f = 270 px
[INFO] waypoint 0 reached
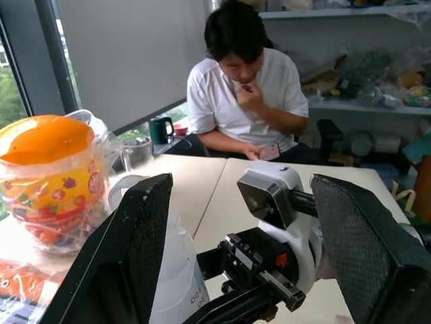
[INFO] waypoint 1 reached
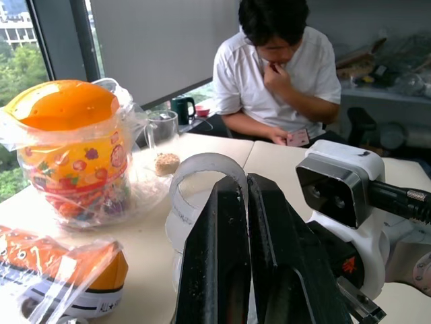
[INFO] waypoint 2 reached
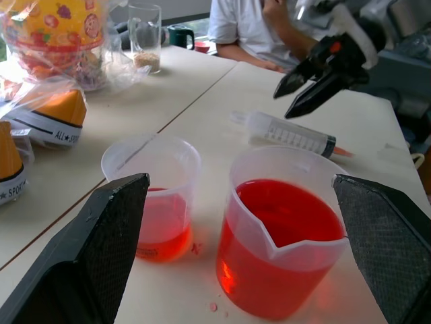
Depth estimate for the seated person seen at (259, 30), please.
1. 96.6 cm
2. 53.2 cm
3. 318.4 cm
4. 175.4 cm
1
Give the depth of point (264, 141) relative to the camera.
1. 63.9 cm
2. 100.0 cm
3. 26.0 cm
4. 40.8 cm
4
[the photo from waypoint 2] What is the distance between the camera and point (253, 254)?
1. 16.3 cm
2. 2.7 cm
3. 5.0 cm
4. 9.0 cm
1
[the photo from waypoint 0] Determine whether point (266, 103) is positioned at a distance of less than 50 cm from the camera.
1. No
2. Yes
1
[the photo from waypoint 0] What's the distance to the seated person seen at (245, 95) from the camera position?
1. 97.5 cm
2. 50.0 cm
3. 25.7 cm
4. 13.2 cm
1
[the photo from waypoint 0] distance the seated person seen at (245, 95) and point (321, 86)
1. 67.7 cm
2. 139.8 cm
1
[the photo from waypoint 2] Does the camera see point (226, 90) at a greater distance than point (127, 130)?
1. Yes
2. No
1
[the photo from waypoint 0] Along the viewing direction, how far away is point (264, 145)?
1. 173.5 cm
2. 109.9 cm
2
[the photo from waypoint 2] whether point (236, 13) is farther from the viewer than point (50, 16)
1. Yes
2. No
1
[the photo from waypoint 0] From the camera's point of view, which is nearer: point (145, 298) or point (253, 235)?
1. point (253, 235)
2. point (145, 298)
2
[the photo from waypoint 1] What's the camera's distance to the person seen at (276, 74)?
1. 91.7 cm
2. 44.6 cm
1
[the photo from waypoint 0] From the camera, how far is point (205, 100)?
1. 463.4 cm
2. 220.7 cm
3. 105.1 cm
3
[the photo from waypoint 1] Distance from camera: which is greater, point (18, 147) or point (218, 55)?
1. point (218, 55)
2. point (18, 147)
1
